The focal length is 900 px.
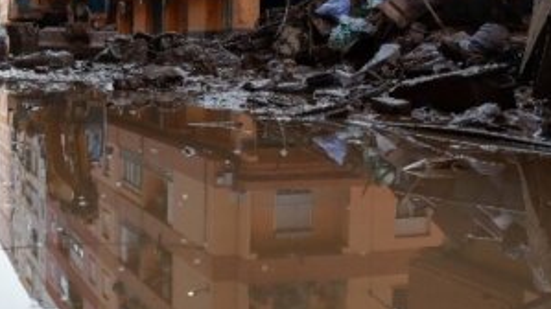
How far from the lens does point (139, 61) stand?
17.0 m

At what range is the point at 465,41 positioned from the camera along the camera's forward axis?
987 cm

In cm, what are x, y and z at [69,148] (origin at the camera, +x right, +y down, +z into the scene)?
(-117, -4, 508)

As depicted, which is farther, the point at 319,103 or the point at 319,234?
the point at 319,103

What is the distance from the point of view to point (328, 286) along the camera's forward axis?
96.8 inches

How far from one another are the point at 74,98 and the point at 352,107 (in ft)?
9.68

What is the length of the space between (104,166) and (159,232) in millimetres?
1513

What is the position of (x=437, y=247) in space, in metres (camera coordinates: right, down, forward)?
(0.53, 0.30, 2.97)

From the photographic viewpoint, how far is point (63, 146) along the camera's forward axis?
515 cm

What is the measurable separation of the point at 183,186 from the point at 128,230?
91 cm

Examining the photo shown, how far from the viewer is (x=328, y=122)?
7.11 m

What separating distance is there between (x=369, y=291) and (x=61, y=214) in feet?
4.34

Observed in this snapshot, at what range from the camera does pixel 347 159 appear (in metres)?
4.95

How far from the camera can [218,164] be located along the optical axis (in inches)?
181

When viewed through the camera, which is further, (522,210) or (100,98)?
(100,98)

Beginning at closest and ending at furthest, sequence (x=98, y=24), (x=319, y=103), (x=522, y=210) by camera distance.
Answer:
(x=522, y=210)
(x=319, y=103)
(x=98, y=24)

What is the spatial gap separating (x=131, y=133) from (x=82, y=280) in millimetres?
3596

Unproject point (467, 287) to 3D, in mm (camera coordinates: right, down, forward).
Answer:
(530, 371, 2520)

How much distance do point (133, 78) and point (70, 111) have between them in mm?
4072

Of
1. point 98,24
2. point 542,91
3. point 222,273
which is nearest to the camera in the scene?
point 222,273

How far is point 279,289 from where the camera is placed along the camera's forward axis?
2423 mm

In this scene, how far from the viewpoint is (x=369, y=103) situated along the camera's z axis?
797 centimetres
